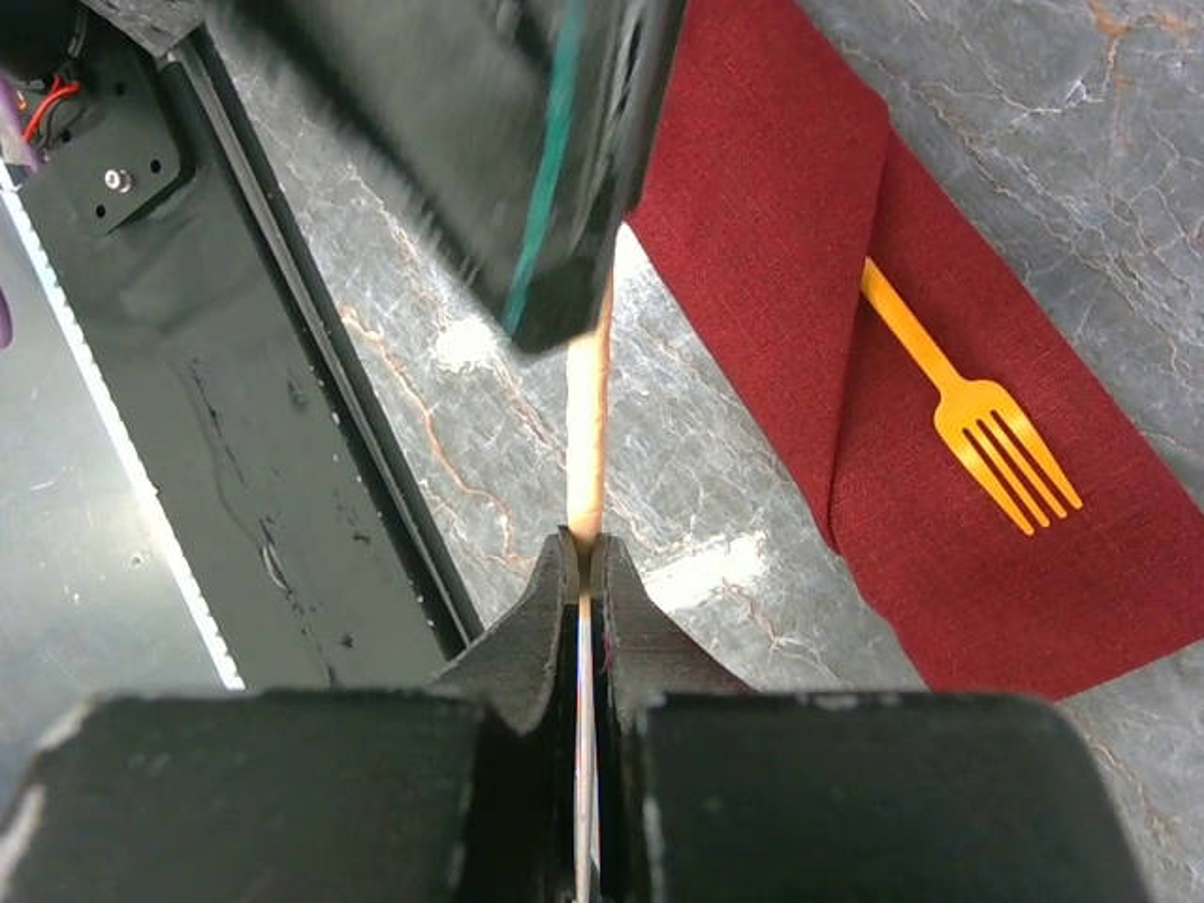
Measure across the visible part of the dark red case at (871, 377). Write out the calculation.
Actual size ≈ 9.0 cm
Opposite edges: (777, 450), (1011, 270)
Size in the image = sqrt((1011 - 777)^2 + (450 - 270)^2) = 295 px
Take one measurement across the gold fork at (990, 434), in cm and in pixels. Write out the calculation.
Actual size ≈ 9.2 cm
Opposite edges: (861, 280), (1060, 518)
Size in the image = sqrt((1060 - 861)^2 + (518 - 280)^2) = 310 px
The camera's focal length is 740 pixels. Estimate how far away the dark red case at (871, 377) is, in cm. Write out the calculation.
Distance = focal length * actual size / size in the image = 740 * 9.0 / 295 = 22.6 cm
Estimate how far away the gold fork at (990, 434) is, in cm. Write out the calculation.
Distance = focal length * actual size / size in the image = 740 * 9.2 / 310 = 22.0 cm
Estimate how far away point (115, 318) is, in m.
0.36
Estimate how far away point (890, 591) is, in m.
0.24
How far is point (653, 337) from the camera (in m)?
0.28
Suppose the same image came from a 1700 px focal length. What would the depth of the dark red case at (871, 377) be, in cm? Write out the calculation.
Distance = focal length * actual size / size in the image = 1700 * 9.0 / 295 = 51.9 cm
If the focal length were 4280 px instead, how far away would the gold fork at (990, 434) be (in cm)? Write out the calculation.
Distance = focal length * actual size / size in the image = 4280 * 9.2 / 310 = 127.0 cm
